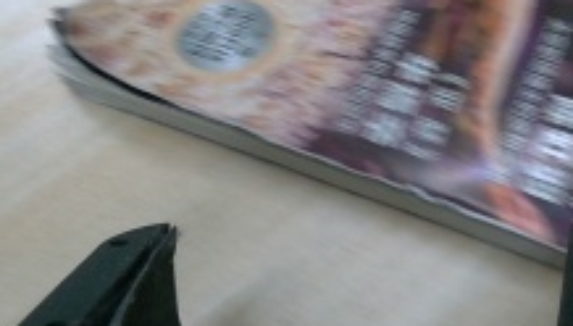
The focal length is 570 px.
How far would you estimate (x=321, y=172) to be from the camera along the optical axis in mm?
122

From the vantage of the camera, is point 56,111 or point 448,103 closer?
point 448,103

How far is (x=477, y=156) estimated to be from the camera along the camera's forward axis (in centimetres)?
11.6

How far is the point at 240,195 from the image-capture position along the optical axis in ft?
0.416

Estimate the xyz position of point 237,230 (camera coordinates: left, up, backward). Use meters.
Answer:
(0.010, -0.015, -0.123)

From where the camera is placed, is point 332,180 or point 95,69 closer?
point 332,180

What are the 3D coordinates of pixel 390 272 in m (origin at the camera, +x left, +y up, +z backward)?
(-0.021, -0.022, -0.112)

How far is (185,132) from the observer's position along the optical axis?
0.138 meters

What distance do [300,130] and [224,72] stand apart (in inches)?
0.97

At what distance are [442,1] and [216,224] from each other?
75 mm

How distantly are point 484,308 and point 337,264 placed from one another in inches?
1.19

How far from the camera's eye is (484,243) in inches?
4.39

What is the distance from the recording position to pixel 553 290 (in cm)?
10.4

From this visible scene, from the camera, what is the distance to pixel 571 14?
12.9 centimetres

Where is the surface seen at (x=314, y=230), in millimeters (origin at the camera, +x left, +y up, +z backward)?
(-6, -14, -120)

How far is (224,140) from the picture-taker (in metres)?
0.133

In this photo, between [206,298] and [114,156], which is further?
[114,156]

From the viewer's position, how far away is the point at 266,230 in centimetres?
12.2

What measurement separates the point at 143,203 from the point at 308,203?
0.038 m

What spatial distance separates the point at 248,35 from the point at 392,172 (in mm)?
51
